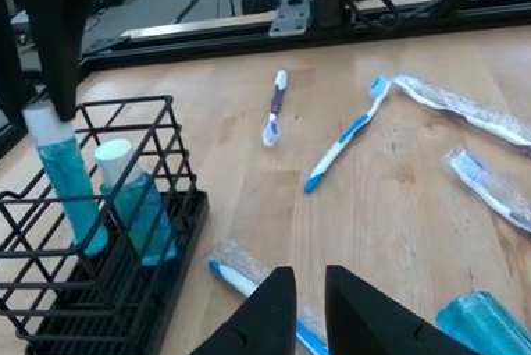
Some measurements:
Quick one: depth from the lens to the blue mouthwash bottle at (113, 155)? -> 25.8 cm
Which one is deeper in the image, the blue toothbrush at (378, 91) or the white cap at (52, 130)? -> The blue toothbrush
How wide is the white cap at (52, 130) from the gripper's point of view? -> 1.8 cm
